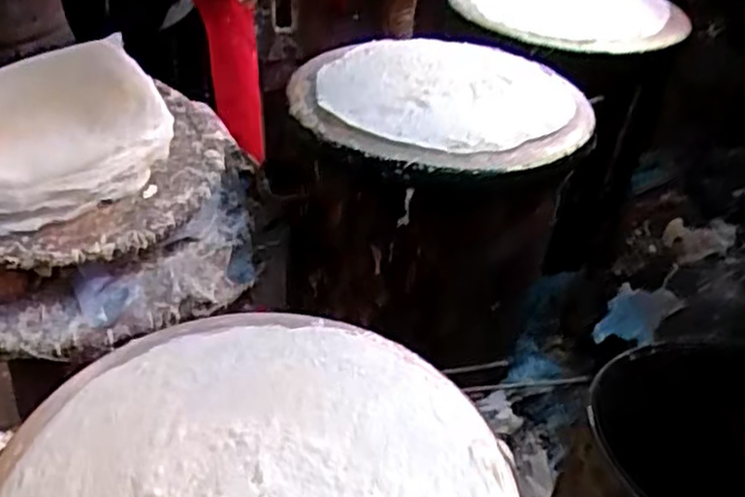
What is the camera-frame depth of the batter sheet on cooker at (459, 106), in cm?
92.3
